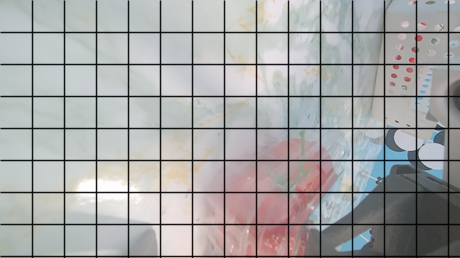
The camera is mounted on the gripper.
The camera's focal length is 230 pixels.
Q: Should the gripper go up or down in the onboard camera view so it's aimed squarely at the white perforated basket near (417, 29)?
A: up
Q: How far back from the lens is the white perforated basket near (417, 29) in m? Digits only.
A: 0.252
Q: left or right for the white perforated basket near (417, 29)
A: right
